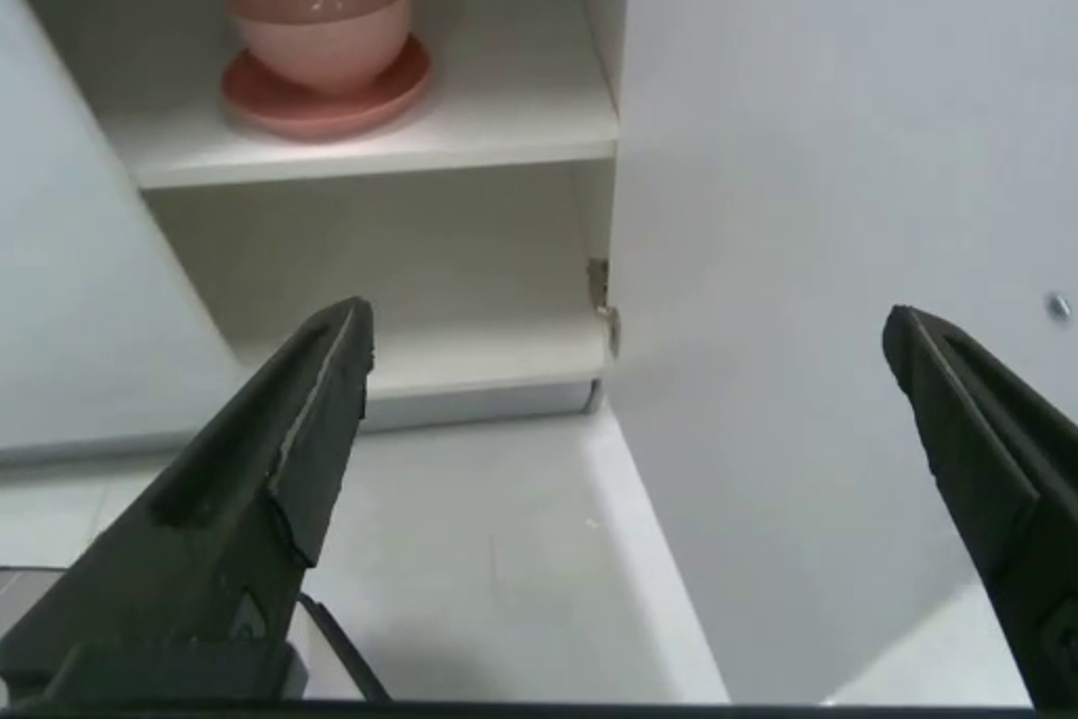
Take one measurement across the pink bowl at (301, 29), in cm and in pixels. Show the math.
Actual size ~ 12.5 cm
Endpoints: (240, 29), (410, 29)
Size in pixels = 410 - 240 = 170 px
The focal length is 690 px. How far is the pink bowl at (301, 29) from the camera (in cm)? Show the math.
Distance from the camera = focal length * actual size / size in pixels = 690 * 12.5 / 170 = 50.7 cm
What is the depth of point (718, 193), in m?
0.40
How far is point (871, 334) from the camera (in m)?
0.28
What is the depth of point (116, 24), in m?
0.64
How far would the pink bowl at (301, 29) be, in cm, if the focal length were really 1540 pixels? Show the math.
Distance from the camera = focal length * actual size / size in pixels = 1540 * 12.5 / 170 = 113.2 cm
